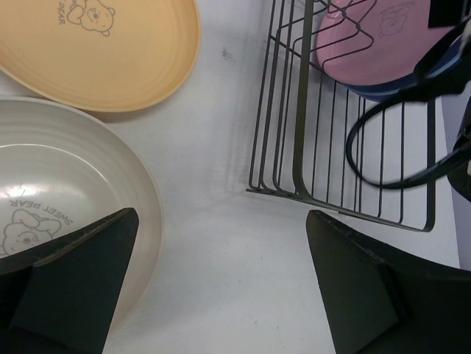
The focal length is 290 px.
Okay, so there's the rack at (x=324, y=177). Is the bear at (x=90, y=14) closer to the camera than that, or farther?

closer

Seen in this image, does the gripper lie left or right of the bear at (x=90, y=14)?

right

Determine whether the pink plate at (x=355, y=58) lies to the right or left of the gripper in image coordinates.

right

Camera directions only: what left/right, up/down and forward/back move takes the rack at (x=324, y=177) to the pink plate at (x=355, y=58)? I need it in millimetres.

right: 29 / up: 157 / back: 41

